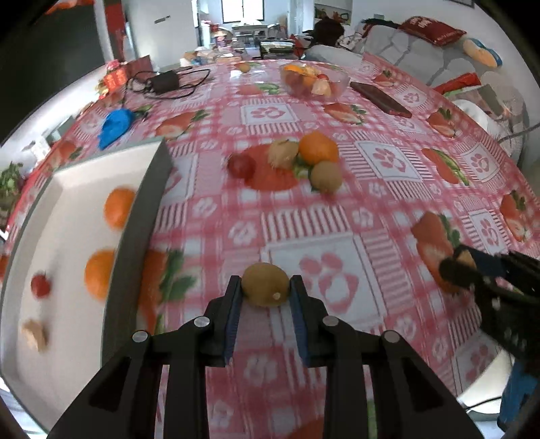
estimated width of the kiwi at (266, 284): 1.0 inches
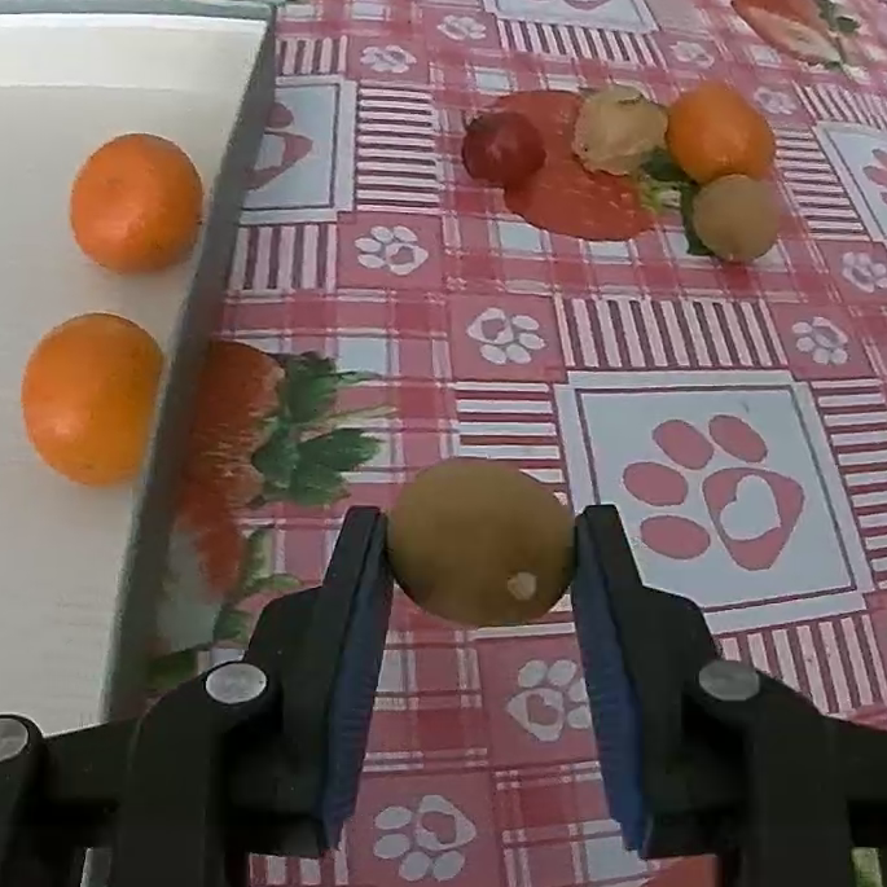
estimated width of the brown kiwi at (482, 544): 1.1 inches
